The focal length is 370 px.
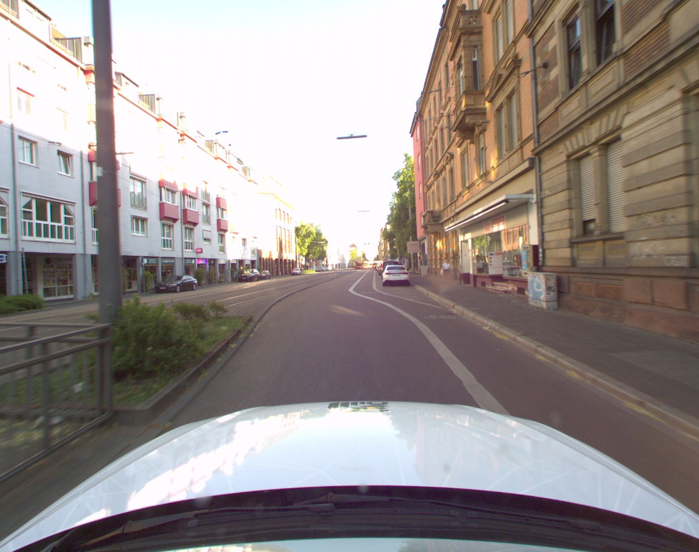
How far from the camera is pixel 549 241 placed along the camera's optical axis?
10.9 meters

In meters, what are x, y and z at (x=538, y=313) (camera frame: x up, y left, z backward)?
(-0.95, -4.93, -9.61)

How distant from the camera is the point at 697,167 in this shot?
6041 millimetres

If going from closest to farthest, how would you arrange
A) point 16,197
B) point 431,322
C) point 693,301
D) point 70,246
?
point 693,301, point 431,322, point 16,197, point 70,246

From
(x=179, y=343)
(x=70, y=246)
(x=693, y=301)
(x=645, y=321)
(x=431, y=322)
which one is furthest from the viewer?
(x=70, y=246)

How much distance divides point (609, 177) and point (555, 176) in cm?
200

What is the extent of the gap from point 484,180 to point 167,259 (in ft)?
106

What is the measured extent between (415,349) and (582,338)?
3026 mm

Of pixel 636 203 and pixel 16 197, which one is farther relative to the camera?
pixel 16 197

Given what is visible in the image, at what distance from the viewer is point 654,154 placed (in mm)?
6670

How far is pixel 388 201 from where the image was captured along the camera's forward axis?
70.1 m

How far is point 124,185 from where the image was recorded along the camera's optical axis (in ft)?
96.0

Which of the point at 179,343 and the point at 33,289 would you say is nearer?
the point at 179,343

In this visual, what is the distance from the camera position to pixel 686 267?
618cm

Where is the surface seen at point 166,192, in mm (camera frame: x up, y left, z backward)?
(7825, 17214, -34597)

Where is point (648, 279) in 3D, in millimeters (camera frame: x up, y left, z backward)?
(-70, -5692, -6957)

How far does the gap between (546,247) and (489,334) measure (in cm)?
465

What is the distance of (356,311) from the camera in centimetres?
1240

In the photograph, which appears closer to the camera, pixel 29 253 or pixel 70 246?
pixel 29 253

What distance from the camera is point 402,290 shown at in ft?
70.6

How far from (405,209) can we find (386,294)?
31701mm

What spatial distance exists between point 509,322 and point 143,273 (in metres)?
36.5

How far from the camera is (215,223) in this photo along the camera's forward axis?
4605 centimetres
